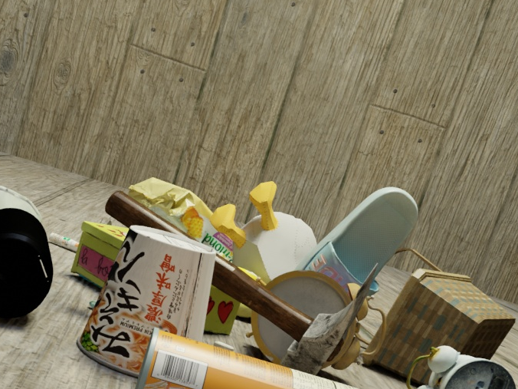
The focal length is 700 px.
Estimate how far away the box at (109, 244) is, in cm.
92.5
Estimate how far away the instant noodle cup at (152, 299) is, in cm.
67.8
